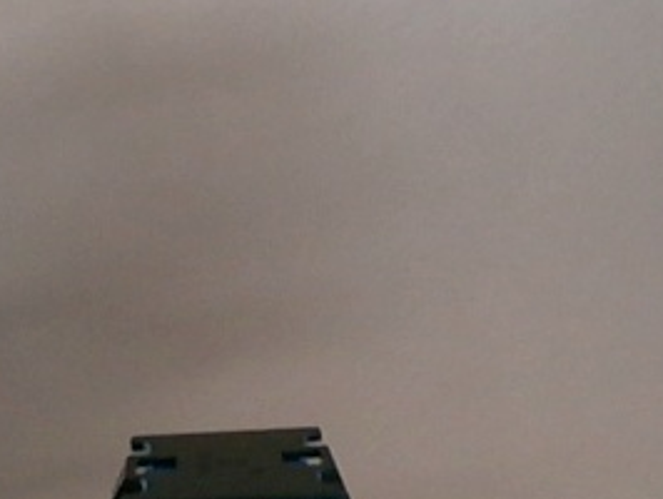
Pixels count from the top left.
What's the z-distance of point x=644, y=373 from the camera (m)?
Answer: 0.410
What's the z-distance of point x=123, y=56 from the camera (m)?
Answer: 0.370
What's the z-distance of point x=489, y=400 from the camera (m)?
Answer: 0.411
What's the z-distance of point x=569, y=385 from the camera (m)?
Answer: 0.410
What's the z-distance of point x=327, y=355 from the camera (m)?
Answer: 0.404
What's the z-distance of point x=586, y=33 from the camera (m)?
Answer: 0.373
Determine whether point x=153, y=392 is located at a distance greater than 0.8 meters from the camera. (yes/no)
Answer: No
